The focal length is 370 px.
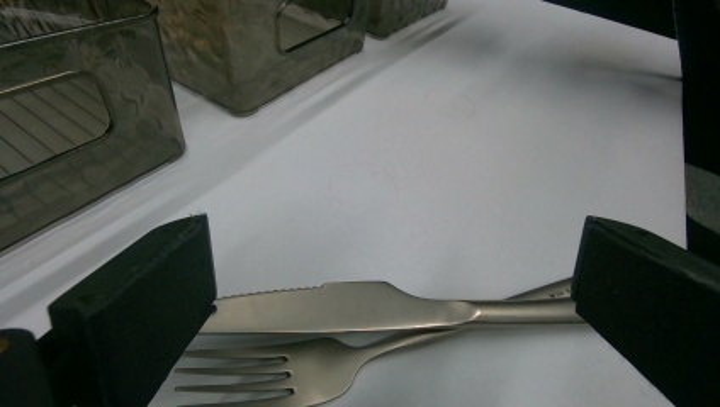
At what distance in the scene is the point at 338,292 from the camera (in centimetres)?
14.4

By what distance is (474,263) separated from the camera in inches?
7.26

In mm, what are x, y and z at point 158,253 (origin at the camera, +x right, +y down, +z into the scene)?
(-37, 9, 68)

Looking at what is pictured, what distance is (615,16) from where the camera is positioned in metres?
0.471

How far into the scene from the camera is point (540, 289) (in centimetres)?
17.7

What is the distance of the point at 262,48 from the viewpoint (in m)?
0.218

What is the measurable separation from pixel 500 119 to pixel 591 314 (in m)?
0.222

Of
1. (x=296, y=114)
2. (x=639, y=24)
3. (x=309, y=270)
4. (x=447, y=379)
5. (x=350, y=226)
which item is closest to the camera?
(x=447, y=379)

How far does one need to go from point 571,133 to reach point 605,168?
0.132ft

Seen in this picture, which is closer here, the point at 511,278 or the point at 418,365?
the point at 418,365

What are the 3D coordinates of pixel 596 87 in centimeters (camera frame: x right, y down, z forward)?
(22.0, -10.9, 34.0)

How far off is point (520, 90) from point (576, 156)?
8.6 centimetres

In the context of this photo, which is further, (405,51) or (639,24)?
(639,24)

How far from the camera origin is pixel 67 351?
5.1 cm

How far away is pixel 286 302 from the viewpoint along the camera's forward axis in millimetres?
136

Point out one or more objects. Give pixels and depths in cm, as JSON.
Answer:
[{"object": "knife", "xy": [340, 306], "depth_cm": 14.0}, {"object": "fork", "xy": [321, 368], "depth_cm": 13.9}]

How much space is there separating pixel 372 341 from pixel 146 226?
0.117 meters

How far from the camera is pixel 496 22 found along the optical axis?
0.415 meters
